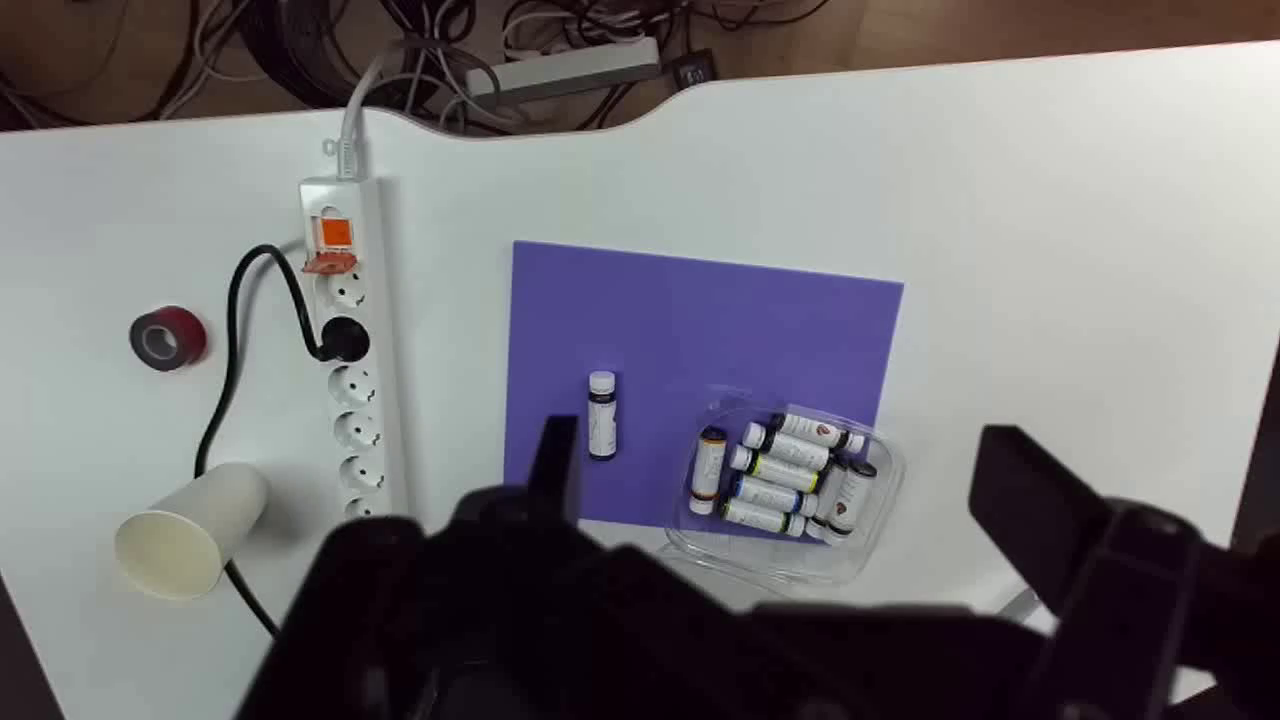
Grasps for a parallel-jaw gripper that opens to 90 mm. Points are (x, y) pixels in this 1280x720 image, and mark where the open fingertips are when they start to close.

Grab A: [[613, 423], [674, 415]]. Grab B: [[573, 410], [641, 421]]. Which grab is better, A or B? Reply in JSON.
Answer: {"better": "B", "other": "finger_hits_object"}

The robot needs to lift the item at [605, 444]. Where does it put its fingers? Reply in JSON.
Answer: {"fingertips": [[587, 415], [627, 416]]}

